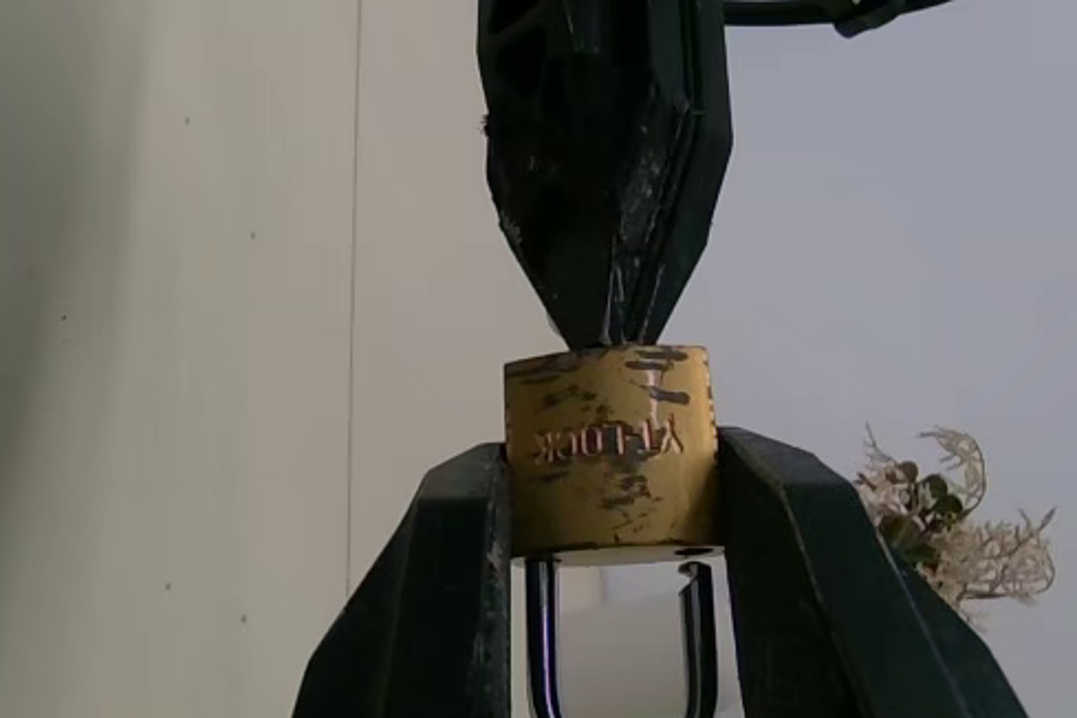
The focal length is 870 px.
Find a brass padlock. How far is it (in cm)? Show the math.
Position in the image: (611, 441)
Opposite edges: (507, 453), (716, 447)
Apparent size = √((716 - 507)² + (453 - 447)²) = 209 px
Actual size ≈ 2.3 cm
Distance = focal length · actual size / apparent size = 870 · 2.3 / 209 = 9.6 cm
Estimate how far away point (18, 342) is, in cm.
18.1
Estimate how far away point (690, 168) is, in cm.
10.8
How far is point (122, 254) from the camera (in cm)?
21.9
